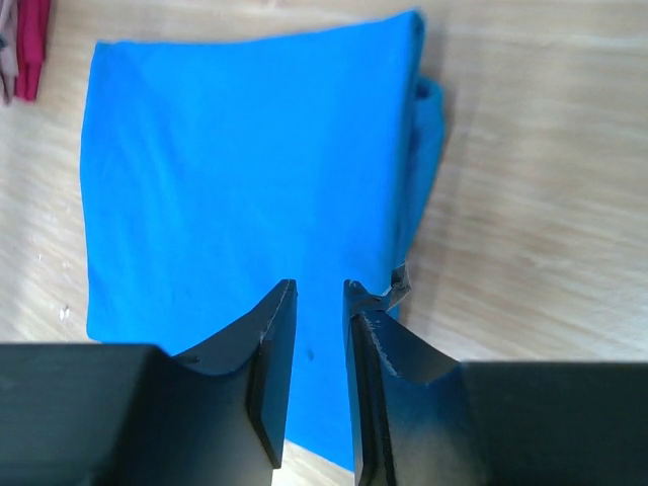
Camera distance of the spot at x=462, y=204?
Approx. 182 millimeters

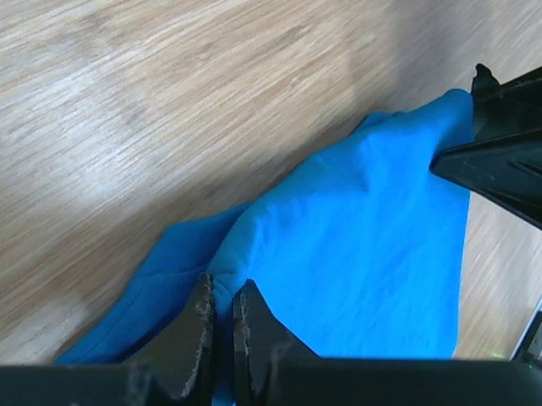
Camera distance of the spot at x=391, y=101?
Approx. 268 millimeters

